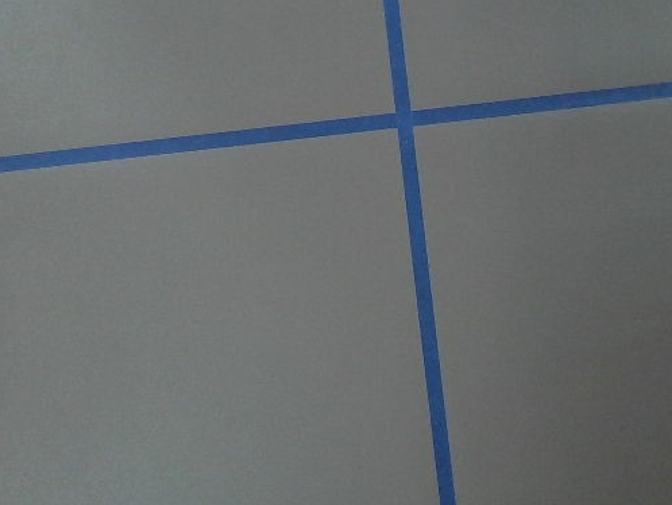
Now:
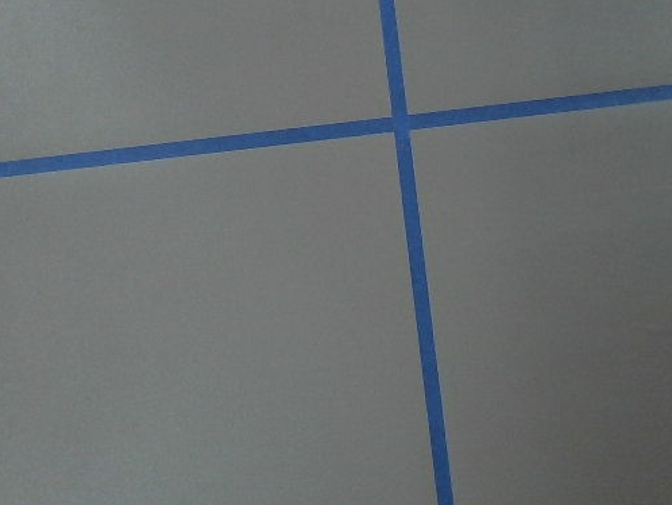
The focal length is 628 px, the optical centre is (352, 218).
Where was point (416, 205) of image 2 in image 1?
[419, 202]
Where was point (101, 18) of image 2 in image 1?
[103, 12]
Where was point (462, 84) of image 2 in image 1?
[465, 80]
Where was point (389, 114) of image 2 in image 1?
[392, 110]
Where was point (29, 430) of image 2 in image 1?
[29, 426]
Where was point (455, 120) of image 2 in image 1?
[458, 117]
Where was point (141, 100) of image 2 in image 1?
[142, 95]
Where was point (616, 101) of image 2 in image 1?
[620, 99]
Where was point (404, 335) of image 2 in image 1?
[406, 332]
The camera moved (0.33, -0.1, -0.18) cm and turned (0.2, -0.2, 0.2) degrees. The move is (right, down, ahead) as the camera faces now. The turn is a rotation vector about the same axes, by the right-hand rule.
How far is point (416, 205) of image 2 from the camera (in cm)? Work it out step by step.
In image 1: (419, 202)
Lens distortion: small
Corrected for the turn = (419, 202) rotated by (-0.2, 0.2, -0.2) degrees = (421, 204)
Disparity in x = 421 − 416 = 5 px, too small to triangulate
Depth by eye ≈ 40.7 cm
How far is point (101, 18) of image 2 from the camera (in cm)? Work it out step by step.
In image 1: (103, 12)
Lens distortion: small
Corrected for the turn = (103, 12) rotated by (-0.2, 0.2, -0.2) degrees = (105, 16)
Disparity in x = 105 − 101 = 4 px, too small to triangulate
Depth by eye ≈ 41.4 cm
